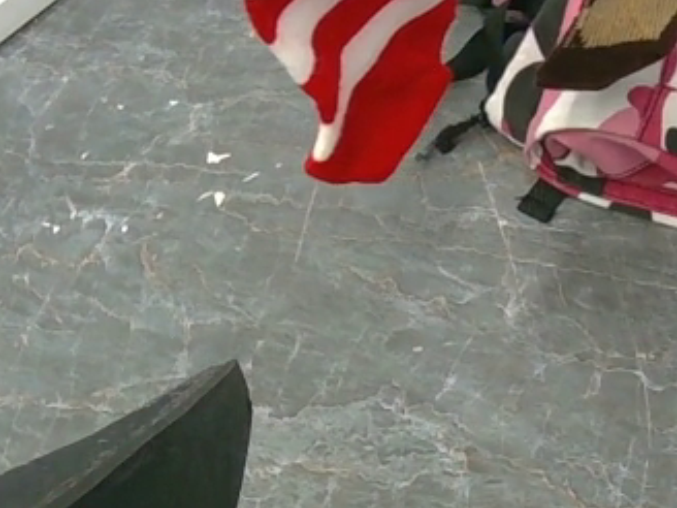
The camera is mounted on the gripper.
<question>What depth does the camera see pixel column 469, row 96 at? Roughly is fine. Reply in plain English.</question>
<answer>Relative to the camera, pixel column 469, row 96 sits at a depth of 0.42 m.</answer>
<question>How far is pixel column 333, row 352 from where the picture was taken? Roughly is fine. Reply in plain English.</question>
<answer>The depth of pixel column 333, row 352 is 0.35 m.</answer>
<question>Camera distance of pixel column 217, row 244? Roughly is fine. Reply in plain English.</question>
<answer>Pixel column 217, row 244 is at a depth of 0.40 m.</answer>
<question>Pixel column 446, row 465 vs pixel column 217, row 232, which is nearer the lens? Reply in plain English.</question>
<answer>Of the two, pixel column 446, row 465 and pixel column 217, row 232, the one nearest the camera is pixel column 446, row 465.</answer>
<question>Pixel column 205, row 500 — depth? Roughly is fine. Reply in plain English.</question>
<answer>The camera is separated from pixel column 205, row 500 by 0.13 m.</answer>
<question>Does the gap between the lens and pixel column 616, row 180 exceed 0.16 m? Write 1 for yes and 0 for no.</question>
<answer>1</answer>
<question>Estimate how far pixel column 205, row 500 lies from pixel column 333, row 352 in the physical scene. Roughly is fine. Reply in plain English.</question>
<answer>The 3D distance between pixel column 333, row 352 and pixel column 205, row 500 comes to 0.22 m.</answer>
